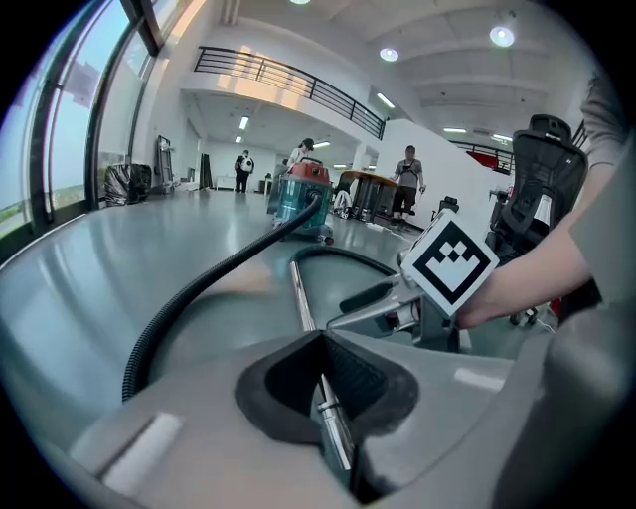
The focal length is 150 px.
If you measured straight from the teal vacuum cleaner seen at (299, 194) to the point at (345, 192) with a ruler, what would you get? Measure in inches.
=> As the crow flies, the teal vacuum cleaner seen at (299, 194) to the point at (345, 192) is 75.6 in.
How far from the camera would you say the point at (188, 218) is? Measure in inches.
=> From the lens, the point at (188, 218) is about 35.2 in away.
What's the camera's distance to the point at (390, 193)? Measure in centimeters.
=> The camera sees the point at (390, 193) at a depth of 402.9 cm.
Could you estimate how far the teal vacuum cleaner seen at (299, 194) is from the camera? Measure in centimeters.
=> Measured from the camera, the teal vacuum cleaner seen at (299, 194) is 73.2 cm away.
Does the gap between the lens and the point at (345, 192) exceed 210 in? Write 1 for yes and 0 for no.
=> 0
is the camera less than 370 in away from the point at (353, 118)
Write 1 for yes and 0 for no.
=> 1
